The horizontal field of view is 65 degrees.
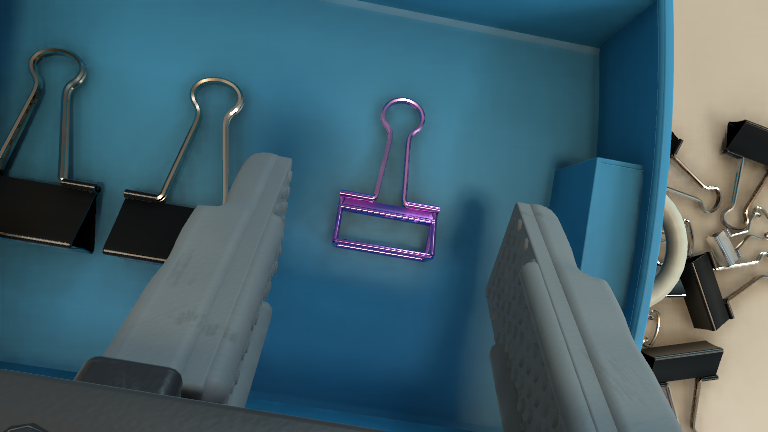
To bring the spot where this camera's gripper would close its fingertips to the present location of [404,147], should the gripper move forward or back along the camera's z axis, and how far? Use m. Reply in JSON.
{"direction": "forward", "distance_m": 0.049}

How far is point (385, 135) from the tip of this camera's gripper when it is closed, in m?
0.06

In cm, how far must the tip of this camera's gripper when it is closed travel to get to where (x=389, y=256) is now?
4.7

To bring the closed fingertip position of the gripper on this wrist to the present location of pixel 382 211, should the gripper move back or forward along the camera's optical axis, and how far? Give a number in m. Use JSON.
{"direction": "forward", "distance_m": 0.039}

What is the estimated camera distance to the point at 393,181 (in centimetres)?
20.2

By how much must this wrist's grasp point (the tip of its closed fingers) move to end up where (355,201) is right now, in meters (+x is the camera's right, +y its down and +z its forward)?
(-0.012, -0.008, 0.040)

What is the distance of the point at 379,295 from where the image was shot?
20.0 cm

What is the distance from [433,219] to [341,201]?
3.0cm

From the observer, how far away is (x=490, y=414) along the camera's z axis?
0.659 ft

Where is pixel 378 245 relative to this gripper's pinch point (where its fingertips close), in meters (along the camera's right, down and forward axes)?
(-0.004, 0.006, 0.033)

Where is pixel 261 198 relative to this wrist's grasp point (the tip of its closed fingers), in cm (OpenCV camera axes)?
(-2.8, -0.7, -2.9)

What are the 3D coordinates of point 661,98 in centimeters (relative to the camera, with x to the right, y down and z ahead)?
(7.6, -3.2, 16.7)

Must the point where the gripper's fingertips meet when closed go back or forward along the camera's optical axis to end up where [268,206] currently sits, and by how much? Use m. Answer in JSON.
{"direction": "back", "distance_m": 0.031}

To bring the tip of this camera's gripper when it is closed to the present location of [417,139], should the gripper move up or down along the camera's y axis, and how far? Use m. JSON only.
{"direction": "up", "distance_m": 0.028}

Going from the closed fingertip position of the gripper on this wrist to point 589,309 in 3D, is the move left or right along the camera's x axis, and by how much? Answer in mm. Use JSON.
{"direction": "right", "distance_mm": 35}

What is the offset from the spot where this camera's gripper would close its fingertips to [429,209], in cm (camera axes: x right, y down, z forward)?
(1.2, -0.5, 4.1)

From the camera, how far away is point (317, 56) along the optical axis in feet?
0.66

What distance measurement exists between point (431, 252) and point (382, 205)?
2.2 centimetres

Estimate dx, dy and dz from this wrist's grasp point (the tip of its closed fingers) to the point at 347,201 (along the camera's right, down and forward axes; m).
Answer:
(-0.014, -0.008, 0.040)
